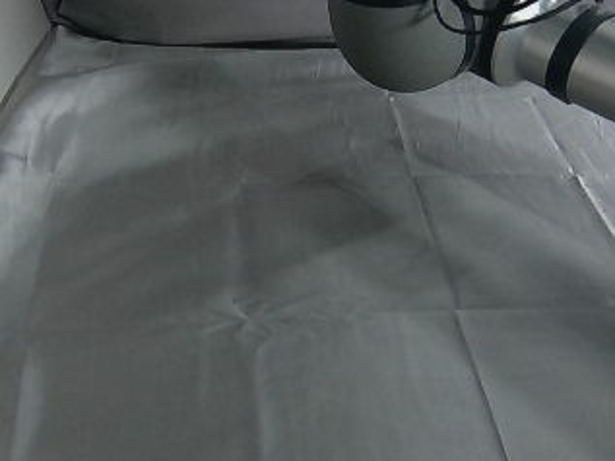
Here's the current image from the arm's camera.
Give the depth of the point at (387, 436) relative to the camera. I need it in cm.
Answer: 68.8 cm
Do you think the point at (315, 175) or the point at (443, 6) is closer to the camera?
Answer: The point at (443, 6)
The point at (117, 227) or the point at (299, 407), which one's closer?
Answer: The point at (299, 407)
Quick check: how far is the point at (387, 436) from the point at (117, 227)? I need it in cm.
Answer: 33.2 cm
